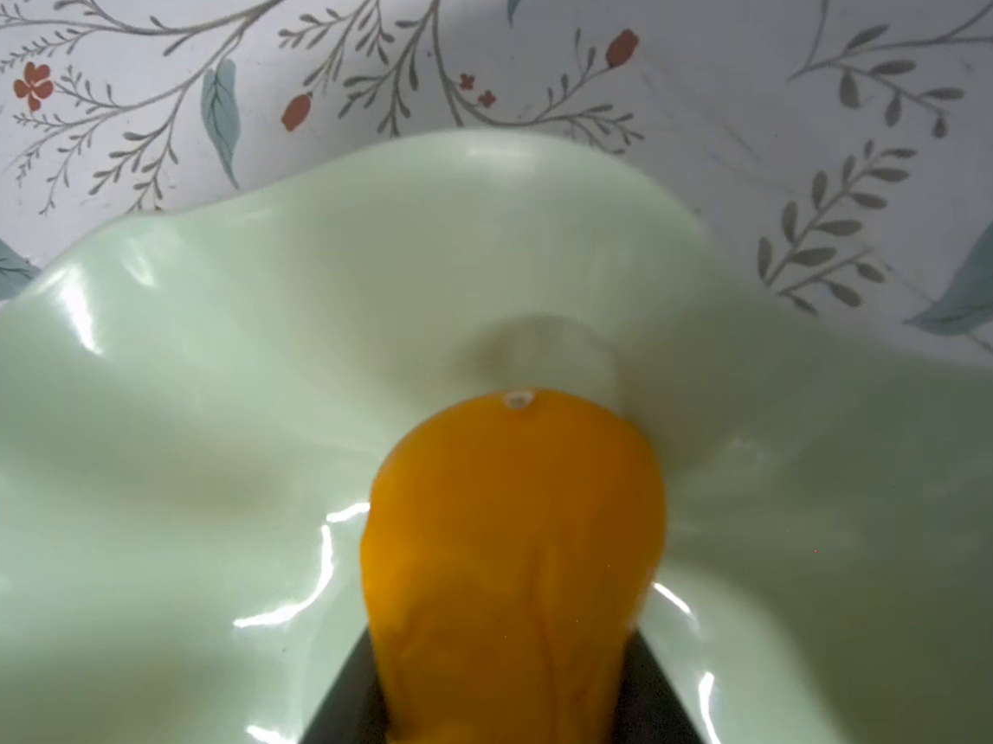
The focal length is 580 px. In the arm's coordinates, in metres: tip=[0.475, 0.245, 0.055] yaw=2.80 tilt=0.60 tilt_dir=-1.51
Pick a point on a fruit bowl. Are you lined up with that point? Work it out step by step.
Fruit bowl: at (108, 441)
Spot straight below the gripper: (498, 649)
Error right in the picture ≈ -0.077 m
Error up in the picture ≈ 0.030 m
Picture right, in the arm's axes = (cos(yaw), sin(yaw)) = (cos(2.80), sin(2.80)) = (-0.942, 0.335)
Picture up, in the arm's axes = (-sin(yaw), cos(yaw)) = (-0.335, -0.942)
Move = error right * picture right + error up * picture up = -0.077 * (-0.942, 0.335) + 0.030 * (-0.335, -0.942) = (0.062, -0.054) m
Target = tip + move = (0.475, 0.245) + (0.062, -0.054) = (0.537, 0.191) m
Length of the move = sqrt(0.062^2 + (-0.054)^2) = 0.082 m
Lined up (within 0.02 m)? 0.082 >= 0.02, so no
